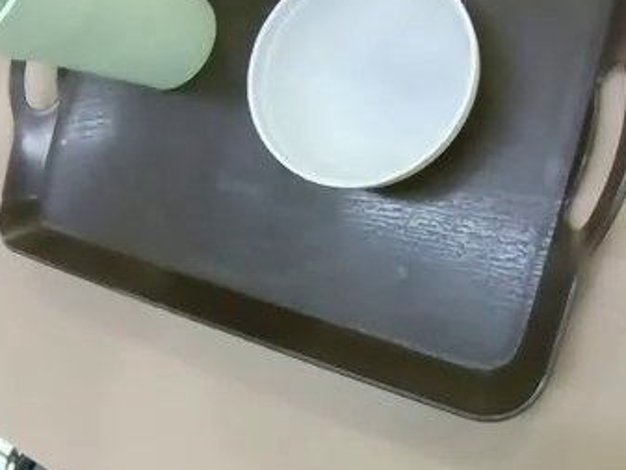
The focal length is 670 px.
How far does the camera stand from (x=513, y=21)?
33.5 centimetres

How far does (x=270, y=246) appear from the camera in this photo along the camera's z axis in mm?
391

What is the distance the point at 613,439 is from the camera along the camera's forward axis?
305mm

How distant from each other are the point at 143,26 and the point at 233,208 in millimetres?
120

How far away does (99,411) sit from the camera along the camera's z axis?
1.474 ft

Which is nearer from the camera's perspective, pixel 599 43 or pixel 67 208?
pixel 599 43

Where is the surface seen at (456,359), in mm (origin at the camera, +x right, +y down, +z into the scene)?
(74, 64, 341)

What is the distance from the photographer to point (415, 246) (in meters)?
0.351

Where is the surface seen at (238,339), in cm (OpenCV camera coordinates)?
(-4.5, 6.2, 40.1)

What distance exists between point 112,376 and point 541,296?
11.39 inches

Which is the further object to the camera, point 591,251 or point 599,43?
point 599,43

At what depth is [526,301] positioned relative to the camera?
326mm

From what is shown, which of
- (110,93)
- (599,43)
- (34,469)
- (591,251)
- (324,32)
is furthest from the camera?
(34,469)

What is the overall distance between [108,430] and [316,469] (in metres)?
0.163

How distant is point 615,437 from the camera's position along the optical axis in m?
0.304

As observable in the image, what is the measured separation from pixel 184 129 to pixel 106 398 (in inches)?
7.50

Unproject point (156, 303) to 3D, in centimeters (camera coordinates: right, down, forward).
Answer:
(-9.3, 3.9, 39.1)

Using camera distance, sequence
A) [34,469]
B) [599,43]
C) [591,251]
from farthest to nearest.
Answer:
[34,469] → [599,43] → [591,251]

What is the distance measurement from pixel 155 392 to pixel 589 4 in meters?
0.351

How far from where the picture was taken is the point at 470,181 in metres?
0.340

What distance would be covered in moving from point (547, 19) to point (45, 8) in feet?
0.808

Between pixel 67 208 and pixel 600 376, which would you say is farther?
pixel 67 208

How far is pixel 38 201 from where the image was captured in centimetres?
47.6
